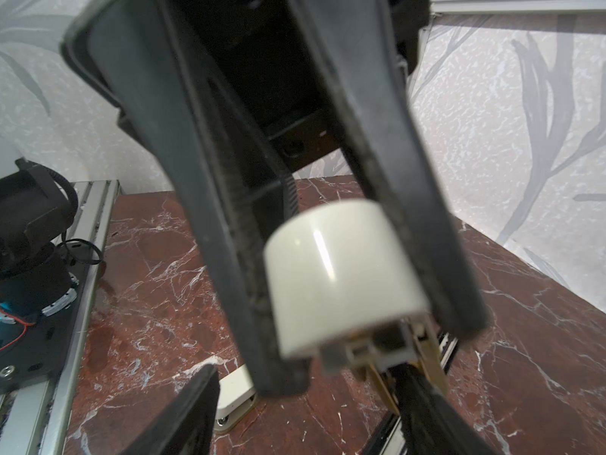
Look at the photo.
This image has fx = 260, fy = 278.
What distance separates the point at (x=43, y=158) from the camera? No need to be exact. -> 0.50 m.
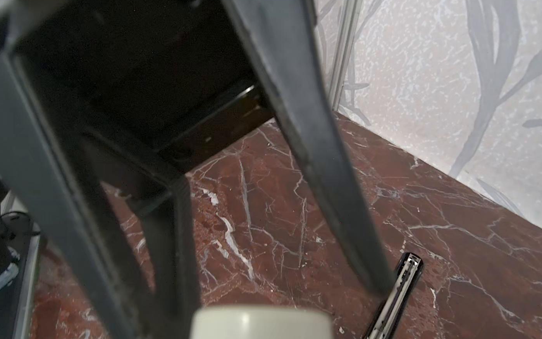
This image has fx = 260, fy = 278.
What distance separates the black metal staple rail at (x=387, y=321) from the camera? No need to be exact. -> 0.27 m.
